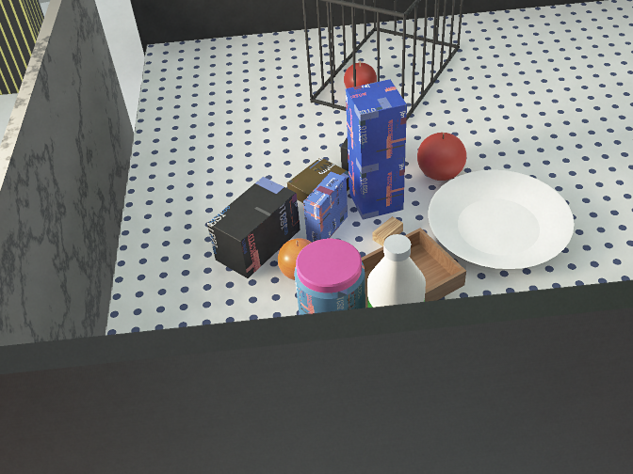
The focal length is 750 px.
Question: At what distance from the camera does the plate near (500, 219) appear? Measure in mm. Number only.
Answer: 1145

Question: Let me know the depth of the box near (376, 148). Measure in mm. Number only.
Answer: 1073

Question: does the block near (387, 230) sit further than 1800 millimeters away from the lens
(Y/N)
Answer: N

